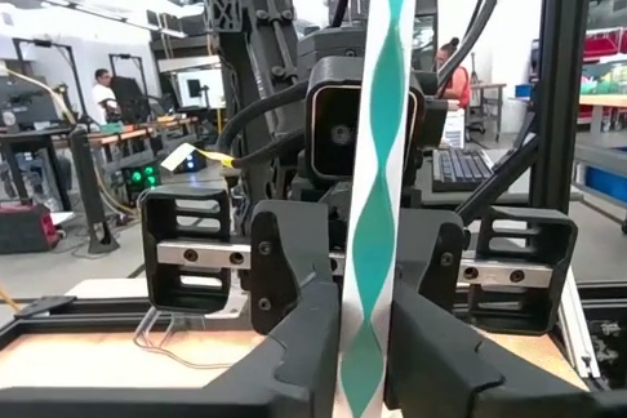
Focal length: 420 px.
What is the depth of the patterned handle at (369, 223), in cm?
9.4
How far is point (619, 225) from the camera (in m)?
3.361
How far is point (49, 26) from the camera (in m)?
4.463
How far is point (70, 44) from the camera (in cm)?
456.2
